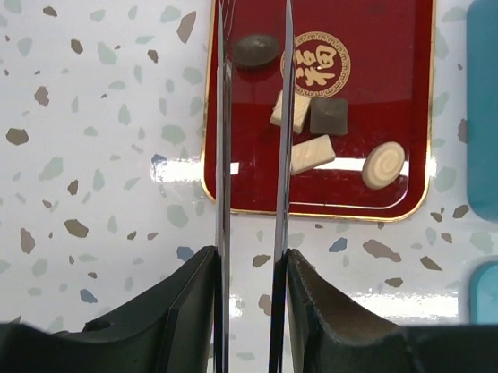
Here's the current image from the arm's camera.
Is the red rectangular tray seen at (373, 29) farther than 100 mm from the gripper's fingertips by straight-line distance? Format: JSON
=> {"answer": true}
In reach or out of reach: with a 200 mm straight-line reach from the fingertips, is the cream block seen at (314, 152) within reach? Format: JSON
=> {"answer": true}
